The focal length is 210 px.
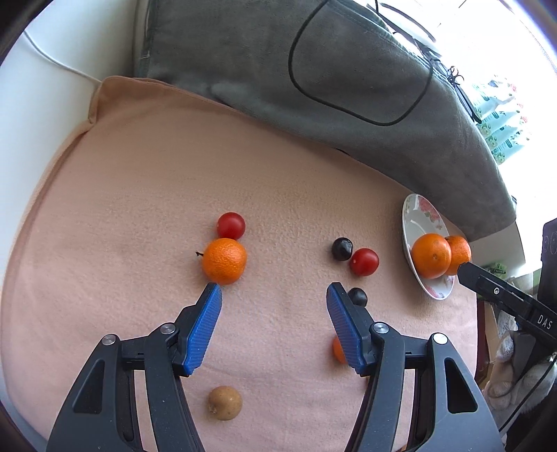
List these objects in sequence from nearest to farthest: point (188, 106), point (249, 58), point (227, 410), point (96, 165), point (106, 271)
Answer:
1. point (227, 410)
2. point (106, 271)
3. point (96, 165)
4. point (249, 58)
5. point (188, 106)

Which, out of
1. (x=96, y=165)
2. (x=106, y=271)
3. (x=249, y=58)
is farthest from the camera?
(x=249, y=58)

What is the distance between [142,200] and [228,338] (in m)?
0.14

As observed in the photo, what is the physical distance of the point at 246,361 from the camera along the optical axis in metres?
0.15

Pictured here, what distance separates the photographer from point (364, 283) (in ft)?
0.73

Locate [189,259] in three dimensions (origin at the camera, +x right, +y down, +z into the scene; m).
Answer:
(-0.070, 0.024, 0.163)

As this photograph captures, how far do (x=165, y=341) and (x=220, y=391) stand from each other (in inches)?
3.46

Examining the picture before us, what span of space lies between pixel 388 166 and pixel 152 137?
1.016 feet

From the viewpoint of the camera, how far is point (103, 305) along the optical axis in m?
0.12

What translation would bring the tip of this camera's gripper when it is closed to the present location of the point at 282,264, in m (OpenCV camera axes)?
(0.007, -0.004, 0.064)

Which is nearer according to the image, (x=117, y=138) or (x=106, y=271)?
(x=106, y=271)

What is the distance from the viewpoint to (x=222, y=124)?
0.752 ft

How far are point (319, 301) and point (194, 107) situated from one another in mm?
262

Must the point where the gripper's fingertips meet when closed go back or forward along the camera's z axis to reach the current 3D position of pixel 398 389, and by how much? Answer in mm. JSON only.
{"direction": "back", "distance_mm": 87}

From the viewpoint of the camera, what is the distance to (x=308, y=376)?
0.16 metres

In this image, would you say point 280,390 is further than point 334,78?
No

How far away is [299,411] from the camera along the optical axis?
14.0 centimetres

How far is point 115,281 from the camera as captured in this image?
130 mm

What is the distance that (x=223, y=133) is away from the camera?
0.738 ft

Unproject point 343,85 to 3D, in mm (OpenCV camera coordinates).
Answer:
(75, -159, 187)

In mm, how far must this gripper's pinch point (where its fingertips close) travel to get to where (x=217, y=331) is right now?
66

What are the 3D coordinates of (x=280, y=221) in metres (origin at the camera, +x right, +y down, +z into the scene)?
(0.005, -0.009, 0.210)

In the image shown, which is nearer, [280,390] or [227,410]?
[227,410]

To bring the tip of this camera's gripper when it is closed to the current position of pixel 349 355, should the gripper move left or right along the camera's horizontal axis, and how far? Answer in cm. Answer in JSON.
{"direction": "right", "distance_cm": 3.1}

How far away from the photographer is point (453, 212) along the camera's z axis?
34.4 cm

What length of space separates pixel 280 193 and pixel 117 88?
0.24m

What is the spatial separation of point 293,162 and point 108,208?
0.680 ft
